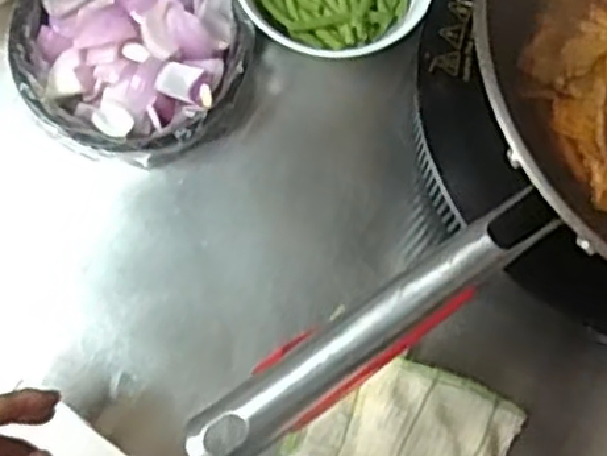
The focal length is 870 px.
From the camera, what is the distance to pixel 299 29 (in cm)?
60.0

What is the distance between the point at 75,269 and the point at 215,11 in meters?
1.15

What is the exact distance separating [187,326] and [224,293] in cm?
3.4

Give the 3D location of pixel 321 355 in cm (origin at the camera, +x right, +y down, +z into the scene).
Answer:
(0.8, 5.8, 41.3)

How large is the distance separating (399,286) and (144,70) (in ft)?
0.87

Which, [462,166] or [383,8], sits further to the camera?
[383,8]

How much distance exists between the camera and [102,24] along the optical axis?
0.60 metres

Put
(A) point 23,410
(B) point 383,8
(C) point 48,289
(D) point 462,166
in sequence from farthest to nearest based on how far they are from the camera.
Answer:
(C) point 48,289 → (B) point 383,8 → (D) point 462,166 → (A) point 23,410

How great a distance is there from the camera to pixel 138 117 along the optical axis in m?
0.59

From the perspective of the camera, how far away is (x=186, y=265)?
617mm

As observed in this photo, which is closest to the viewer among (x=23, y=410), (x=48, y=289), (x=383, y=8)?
(x=23, y=410)

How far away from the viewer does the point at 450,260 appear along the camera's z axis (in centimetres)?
42.4

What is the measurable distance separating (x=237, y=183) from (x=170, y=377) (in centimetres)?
14.4

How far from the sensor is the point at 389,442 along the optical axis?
0.58 metres

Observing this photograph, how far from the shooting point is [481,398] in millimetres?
578

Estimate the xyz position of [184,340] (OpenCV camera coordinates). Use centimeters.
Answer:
(-8.2, 7.6, 60.5)

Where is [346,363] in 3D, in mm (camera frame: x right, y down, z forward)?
(20, 62, 414)

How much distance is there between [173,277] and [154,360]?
0.189 ft

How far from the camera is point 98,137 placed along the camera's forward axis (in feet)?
1.89

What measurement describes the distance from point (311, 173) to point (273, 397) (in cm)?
25.4

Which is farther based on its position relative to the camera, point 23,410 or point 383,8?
point 383,8

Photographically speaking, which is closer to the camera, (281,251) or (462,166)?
(462,166)

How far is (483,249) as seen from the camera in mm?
427
